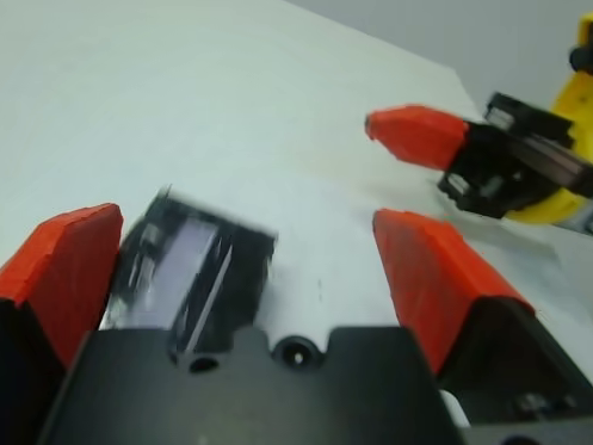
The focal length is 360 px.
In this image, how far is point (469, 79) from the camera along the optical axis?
2.433 feet

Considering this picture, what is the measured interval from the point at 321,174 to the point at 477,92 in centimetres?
62.2

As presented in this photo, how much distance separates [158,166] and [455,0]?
67.3 centimetres

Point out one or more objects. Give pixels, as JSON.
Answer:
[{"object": "lid", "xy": [195, 266]}]

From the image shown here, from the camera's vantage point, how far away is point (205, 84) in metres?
0.33

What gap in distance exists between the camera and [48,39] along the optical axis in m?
0.30

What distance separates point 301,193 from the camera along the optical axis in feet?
0.78

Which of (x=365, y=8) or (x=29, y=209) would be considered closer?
(x=29, y=209)

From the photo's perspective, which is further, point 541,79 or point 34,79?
point 541,79

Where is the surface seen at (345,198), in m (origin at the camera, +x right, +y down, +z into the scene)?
(0.032, -0.016, 0.251)

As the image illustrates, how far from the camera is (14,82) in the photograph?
230mm

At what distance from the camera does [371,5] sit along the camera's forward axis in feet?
2.27

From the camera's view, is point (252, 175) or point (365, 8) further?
point (365, 8)

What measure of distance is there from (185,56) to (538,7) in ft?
2.05

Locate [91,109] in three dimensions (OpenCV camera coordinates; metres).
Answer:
(-0.140, -0.078, 0.236)

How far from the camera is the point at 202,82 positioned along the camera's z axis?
326 mm

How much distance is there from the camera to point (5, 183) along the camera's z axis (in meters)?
0.16

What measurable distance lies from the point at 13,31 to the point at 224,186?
0.841 ft
